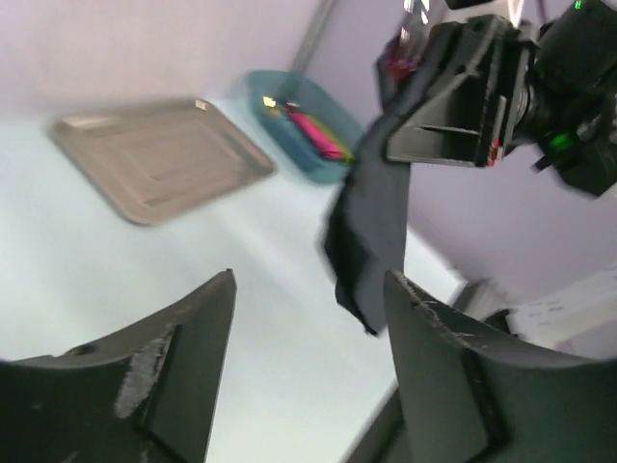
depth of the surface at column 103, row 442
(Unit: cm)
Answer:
6.2 cm
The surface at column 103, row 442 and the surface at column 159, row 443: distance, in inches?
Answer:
0.8 in
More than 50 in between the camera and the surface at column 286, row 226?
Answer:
no
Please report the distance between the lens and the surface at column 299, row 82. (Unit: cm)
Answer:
103.1 cm
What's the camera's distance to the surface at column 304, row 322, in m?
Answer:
0.594 m
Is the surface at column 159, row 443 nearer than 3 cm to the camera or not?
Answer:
no
